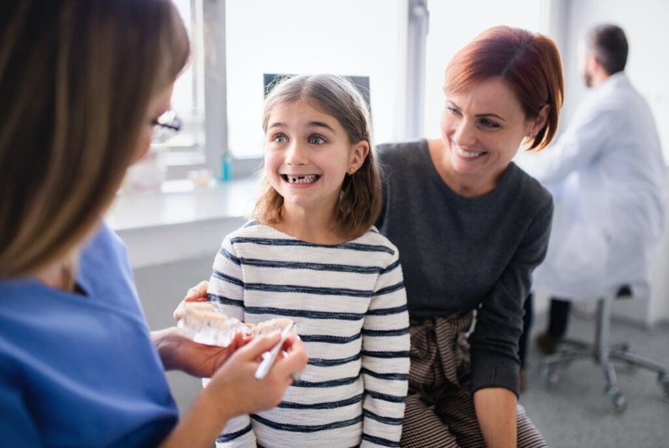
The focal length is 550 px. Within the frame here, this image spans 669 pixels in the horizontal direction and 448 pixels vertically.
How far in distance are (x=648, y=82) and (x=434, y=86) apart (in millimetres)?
1332

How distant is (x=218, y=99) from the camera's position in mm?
1997

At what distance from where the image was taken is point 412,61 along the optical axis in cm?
272

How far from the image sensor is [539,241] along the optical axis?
134 cm

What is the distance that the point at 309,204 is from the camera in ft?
3.56

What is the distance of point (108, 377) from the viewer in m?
0.66

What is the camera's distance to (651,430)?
85.3 inches

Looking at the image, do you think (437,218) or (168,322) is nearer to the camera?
(437,218)

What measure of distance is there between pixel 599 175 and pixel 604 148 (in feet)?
0.39

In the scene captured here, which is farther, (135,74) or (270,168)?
(270,168)

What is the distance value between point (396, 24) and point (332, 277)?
194 centimetres

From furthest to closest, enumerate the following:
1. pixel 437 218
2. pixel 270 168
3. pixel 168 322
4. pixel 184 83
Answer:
pixel 184 83, pixel 168 322, pixel 437 218, pixel 270 168

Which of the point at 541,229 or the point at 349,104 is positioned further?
the point at 541,229

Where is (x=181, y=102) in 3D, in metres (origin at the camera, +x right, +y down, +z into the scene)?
(-0.53, -0.42, 1.92)

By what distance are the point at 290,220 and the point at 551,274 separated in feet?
5.40

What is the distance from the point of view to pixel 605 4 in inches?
128

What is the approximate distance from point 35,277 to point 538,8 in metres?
3.45

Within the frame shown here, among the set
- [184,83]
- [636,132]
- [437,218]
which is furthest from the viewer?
[636,132]

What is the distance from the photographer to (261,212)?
114 cm

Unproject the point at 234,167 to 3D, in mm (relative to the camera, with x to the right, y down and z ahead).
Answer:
(-386, -219, 2135)

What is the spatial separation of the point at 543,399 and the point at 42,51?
2.43 m

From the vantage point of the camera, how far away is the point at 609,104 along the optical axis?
2305 millimetres

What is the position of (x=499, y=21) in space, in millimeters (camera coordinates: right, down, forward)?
(909, -1116, 3055)
